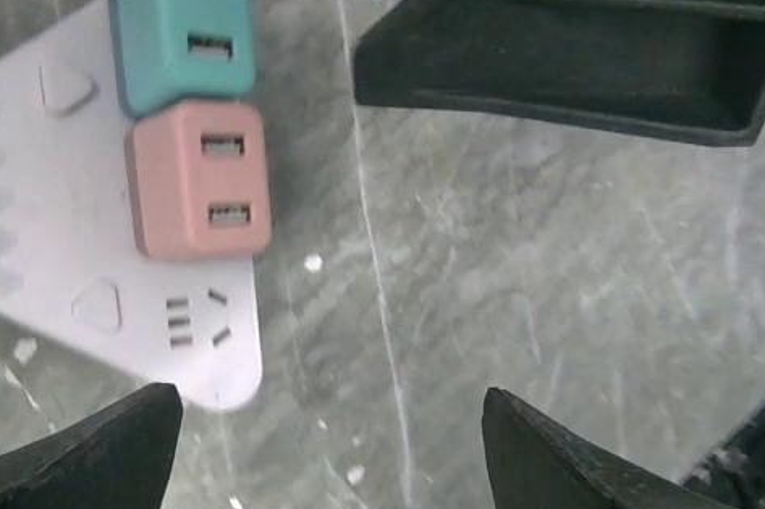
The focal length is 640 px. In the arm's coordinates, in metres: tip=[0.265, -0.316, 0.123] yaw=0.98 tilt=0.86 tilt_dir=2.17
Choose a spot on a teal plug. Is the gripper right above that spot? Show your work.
Teal plug: pixel (181, 16)
Where the gripper would land: (267, 363)
Error right in the image ≈ -0.035 m
Error up in the image ≈ 0.096 m
Image right, in the arm's axes = (cos(yaw), sin(yaw)) = (cos(0.98), sin(0.98)) = (0.557, 0.830)
Image up, in the arm's axes = (-sin(yaw), cos(yaw)) = (-0.830, 0.557)
Move = error right * image right + error up * image up = -0.035 * (0.557, 0.830) + 0.096 * (-0.830, 0.557) = (-0.099, 0.024) m
New position = tip + move = (0.265, -0.316) + (-0.099, 0.024) = (0.166, -0.292) m
Length of the move = sqrt((-0.099)^2 + 0.024^2) = 0.102 m
Lined up (within 0.02 m)? 0.102 >= 0.02, so no
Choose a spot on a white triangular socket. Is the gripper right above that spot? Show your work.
White triangular socket: pixel (18, 212)
Where the gripper would land: (267, 363)
Error right in the image ≈ -0.077 m
Error up in the image ≈ 0.050 m
Image right, in the arm's axes = (cos(yaw), sin(yaw)) = (cos(0.98), sin(0.98)) = (0.557, 0.830)
Image up, in the arm's axes = (-sin(yaw), cos(yaw)) = (-0.830, 0.557)
Move = error right * image right + error up * image up = -0.077 * (0.557, 0.830) + 0.050 * (-0.830, 0.557) = (-0.084, -0.036) m
New position = tip + move = (0.265, -0.316) + (-0.084, -0.036) = (0.181, -0.352) m
Length of the move = sqrt((-0.084)^2 + (-0.036)^2) = 0.091 m
Lined up (within 0.02 m)? 0.091 >= 0.02, so no
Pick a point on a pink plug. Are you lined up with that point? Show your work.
Pink plug: pixel (199, 178)
Where the gripper would land: (267, 363)
Error right in the image ≈ -0.031 m
Error up in the image ≈ 0.056 m
Image right, in the arm's axes = (cos(yaw), sin(yaw)) = (cos(0.98), sin(0.98)) = (0.557, 0.830)
Image up, in the arm's axes = (-sin(yaw), cos(yaw)) = (-0.830, 0.557)
Move = error right * image right + error up * image up = -0.031 * (0.557, 0.830) + 0.056 * (-0.830, 0.557) = (-0.064, 0.005) m
New position = tip + move = (0.265, -0.316) + (-0.064, 0.005) = (0.201, -0.311) m
Length of the move = sqrt((-0.064)^2 + 0.005^2) = 0.064 m
Lined up (within 0.02 m)? 0.064 >= 0.02, so no
